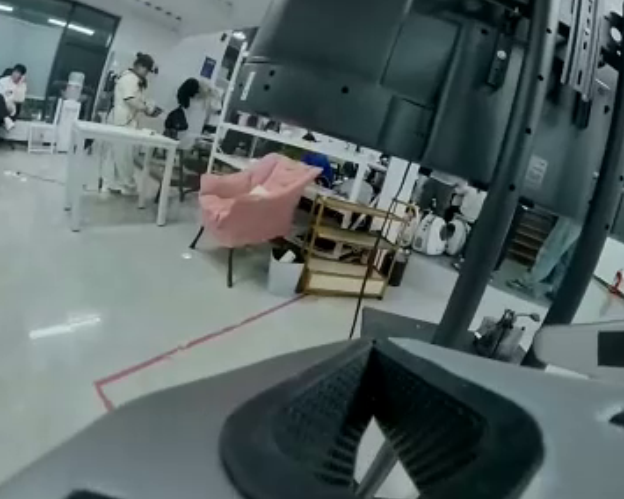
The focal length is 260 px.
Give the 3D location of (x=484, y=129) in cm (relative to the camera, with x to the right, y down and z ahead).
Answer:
(29.8, -21.1, 37.2)

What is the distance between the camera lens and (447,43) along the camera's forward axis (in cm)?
37.3

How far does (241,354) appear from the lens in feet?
4.225

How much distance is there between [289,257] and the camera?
1.847 m

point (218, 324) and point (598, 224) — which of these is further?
point (218, 324)

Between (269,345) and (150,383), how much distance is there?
1.934 feet

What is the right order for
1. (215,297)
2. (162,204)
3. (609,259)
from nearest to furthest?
(215,297), (162,204), (609,259)

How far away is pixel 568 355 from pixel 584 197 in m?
0.461

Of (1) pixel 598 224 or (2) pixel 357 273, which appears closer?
(1) pixel 598 224

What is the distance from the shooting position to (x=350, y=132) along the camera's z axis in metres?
0.438

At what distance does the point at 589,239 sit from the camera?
306mm

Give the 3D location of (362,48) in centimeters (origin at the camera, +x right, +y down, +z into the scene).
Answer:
(8.2, -38.6, 41.9)

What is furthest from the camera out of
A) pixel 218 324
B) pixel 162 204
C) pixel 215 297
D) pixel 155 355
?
pixel 162 204

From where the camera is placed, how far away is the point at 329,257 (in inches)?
88.97

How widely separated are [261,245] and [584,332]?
260.2 centimetres

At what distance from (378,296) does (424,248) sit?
88.3 cm

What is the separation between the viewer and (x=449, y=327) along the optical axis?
40.6 cm

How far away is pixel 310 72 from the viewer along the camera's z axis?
1.432 ft

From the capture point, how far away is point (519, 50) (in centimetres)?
31.2

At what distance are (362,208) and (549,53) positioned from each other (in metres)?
1.802

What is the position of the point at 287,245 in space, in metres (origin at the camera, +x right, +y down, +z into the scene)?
(-0.195, -0.033, 2.127)

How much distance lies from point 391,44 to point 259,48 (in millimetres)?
278

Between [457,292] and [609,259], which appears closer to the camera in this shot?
[457,292]
